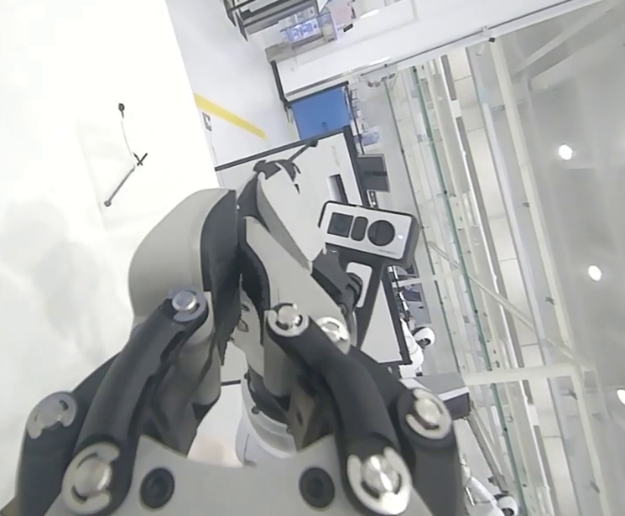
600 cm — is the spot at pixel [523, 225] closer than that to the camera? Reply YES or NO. YES
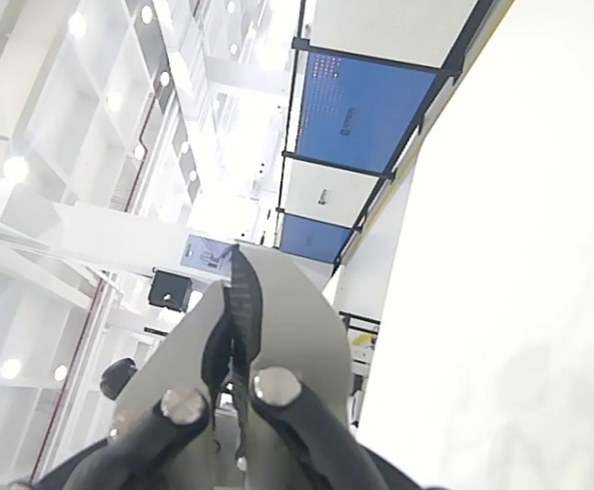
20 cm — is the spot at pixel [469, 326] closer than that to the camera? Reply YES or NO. NO
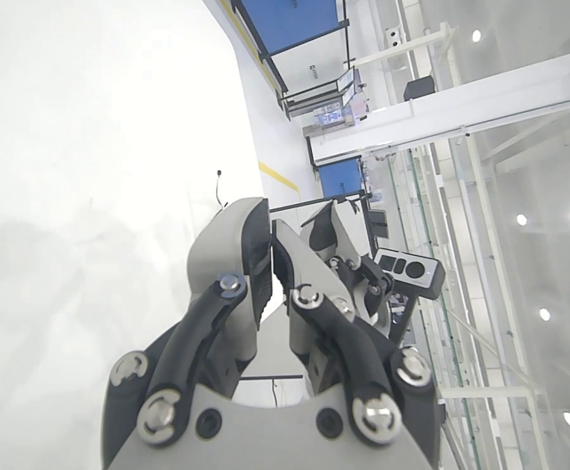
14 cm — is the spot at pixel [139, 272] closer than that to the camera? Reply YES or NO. NO
